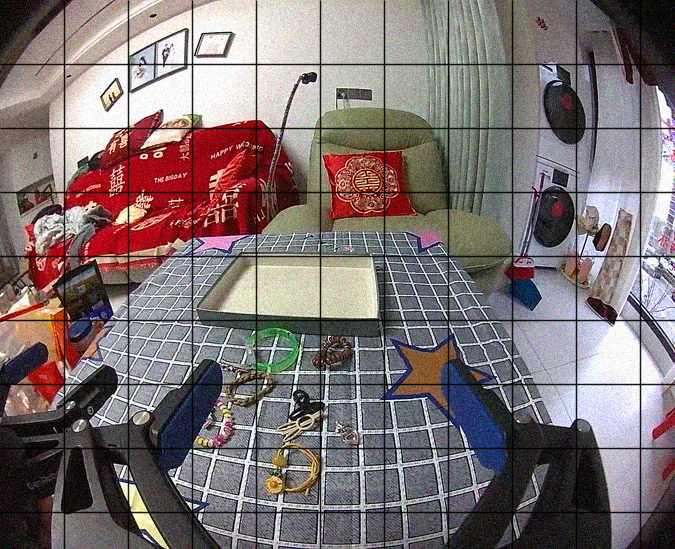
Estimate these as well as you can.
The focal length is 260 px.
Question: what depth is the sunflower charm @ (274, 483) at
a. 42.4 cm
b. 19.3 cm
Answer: b.

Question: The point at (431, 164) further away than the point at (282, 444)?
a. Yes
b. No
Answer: a.

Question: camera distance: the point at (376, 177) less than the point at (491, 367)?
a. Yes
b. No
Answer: b.

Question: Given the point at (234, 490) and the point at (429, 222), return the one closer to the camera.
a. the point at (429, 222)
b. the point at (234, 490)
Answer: b.

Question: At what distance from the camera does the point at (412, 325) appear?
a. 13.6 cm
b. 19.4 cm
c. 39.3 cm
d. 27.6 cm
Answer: c.

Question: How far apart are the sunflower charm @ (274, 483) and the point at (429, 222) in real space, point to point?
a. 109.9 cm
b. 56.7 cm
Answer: a.

